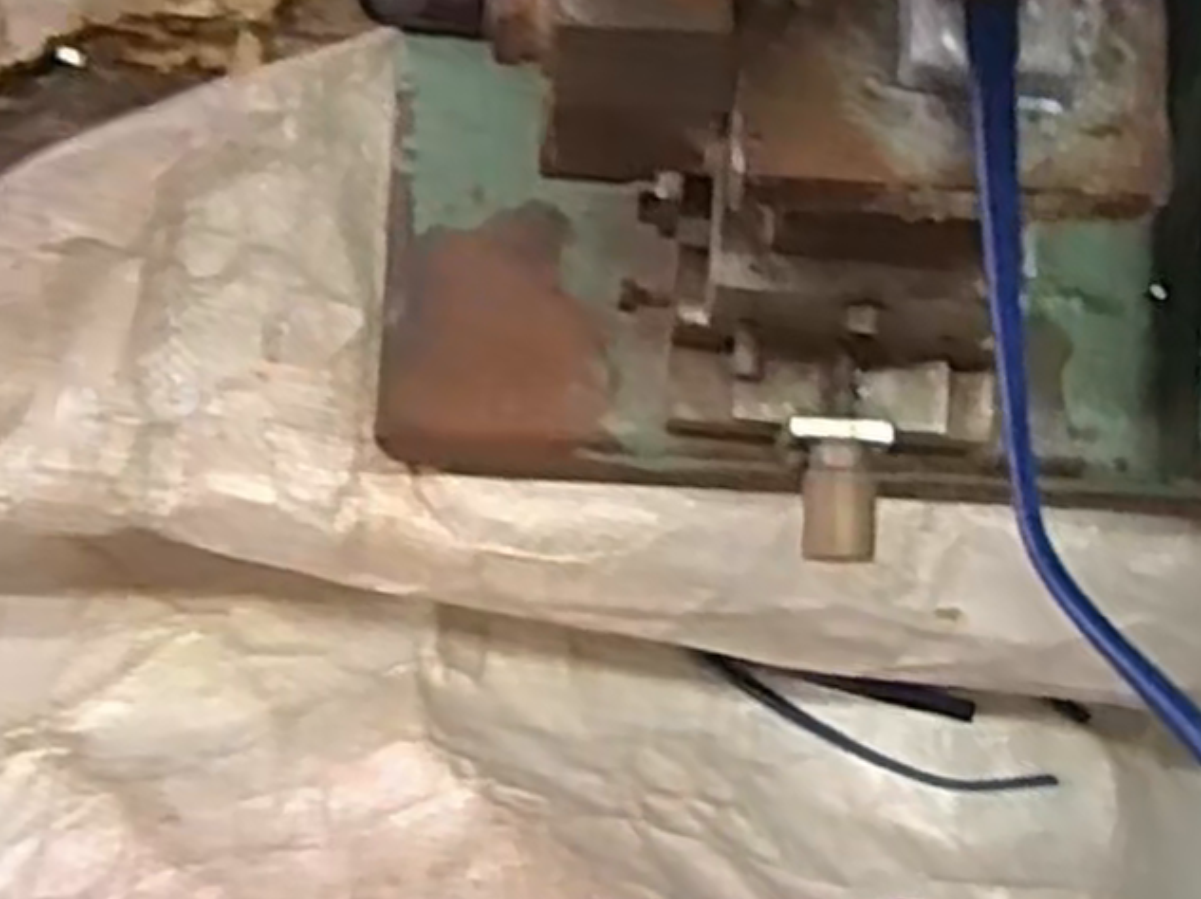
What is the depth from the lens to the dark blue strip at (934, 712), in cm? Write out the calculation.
Opposite edges: (696, 657), (1057, 787)
True size across the view ≈ 15.6 cm
Apparent size = √((1057 − 696)² + (787 − 657)²) = 384 px
Focal length ≈ 1490 px
Distance = focal length × true size ÷ apparent size = 1490 × 15.6 ÷ 384 = 60.5 cm
